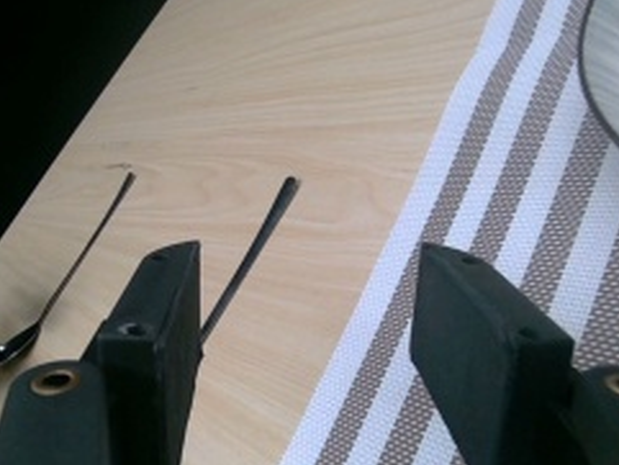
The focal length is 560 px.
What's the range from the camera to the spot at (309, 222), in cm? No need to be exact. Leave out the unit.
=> 27
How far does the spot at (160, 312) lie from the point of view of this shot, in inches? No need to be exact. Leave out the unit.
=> 3
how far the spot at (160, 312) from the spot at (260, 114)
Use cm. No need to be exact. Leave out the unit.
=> 30
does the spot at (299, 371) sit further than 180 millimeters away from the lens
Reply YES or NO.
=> YES
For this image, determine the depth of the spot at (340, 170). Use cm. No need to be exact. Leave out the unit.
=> 28
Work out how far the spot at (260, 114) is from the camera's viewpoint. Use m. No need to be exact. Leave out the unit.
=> 0.36
